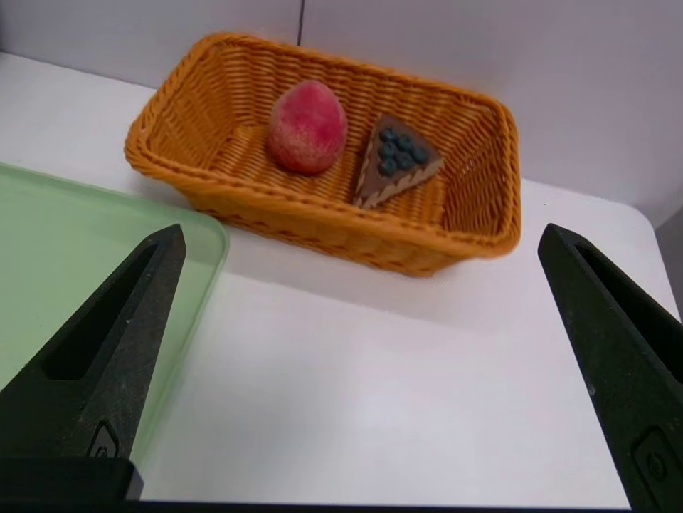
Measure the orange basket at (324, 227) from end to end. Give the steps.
Actual size ≈ 30.0 cm
Opposite edges: (145, 106), (520, 204)
Size in the image = √((520 − 145)² + (204 − 106)²) = 388 px
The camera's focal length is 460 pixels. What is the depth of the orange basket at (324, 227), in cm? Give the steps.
Depth = focal length × actual size / size in the image = 460 × 30.0 / 388 = 35.6 cm
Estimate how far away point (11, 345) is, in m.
0.320
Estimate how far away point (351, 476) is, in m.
0.301
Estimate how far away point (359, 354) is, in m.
0.354
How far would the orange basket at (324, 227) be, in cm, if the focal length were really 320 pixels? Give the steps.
Depth = focal length × actual size / size in the image = 320 × 30.0 / 388 = 24.7 cm
